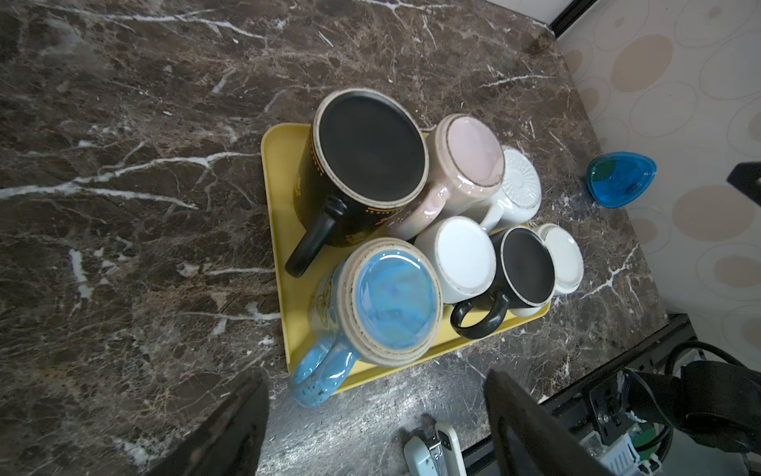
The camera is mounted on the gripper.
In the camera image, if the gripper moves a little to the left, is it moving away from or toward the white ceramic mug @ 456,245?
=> away from
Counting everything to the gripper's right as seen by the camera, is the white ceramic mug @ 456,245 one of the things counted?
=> yes
